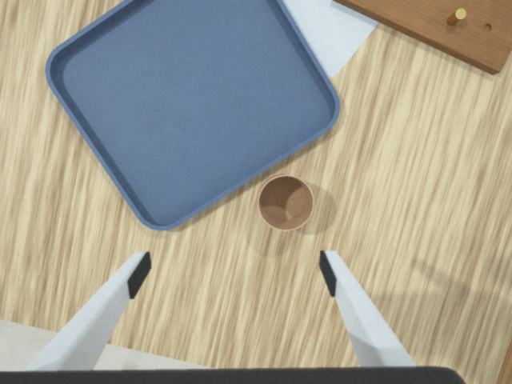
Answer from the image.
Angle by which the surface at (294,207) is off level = 0 deg
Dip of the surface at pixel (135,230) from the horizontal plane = 0 deg
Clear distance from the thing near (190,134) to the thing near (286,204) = 1.0 centimeters
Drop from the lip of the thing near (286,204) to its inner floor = 4.8 centimeters
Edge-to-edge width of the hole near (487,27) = 0.8 centimeters
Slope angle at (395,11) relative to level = 0 deg
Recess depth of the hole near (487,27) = 0.3 centimeters
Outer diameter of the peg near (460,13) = 1.1 centimeters
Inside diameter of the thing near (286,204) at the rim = 5.6 centimeters
